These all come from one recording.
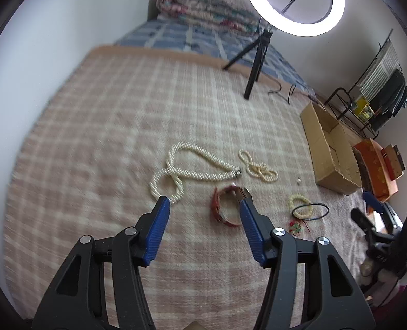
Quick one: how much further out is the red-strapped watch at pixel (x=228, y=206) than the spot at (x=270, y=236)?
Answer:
About 0.154 m.
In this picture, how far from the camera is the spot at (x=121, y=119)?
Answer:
About 0.247 m.
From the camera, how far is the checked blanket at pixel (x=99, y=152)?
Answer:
About 0.208 m.
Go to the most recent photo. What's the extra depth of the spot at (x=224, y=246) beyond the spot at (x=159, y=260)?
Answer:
About 0.029 m.
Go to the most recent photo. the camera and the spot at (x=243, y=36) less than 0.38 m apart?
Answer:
No.
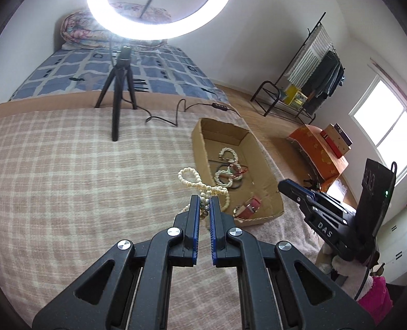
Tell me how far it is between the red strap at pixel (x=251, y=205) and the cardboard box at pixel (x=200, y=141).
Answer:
About 0.168 m.
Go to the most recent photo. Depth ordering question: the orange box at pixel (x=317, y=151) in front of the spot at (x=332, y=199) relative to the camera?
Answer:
No.
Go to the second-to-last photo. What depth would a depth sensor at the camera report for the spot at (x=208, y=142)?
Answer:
About 0.273 m.
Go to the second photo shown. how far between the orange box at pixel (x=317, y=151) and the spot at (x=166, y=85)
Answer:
About 1.541 m.
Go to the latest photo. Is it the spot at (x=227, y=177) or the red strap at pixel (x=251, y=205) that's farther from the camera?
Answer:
The spot at (x=227, y=177).
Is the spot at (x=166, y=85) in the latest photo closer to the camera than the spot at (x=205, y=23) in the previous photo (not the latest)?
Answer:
Yes.
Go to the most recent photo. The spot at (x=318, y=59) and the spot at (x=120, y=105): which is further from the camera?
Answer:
The spot at (x=318, y=59).
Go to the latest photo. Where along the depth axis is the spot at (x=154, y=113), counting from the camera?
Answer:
About 0.420 m.
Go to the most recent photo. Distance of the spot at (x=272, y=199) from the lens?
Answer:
About 0.349 m.
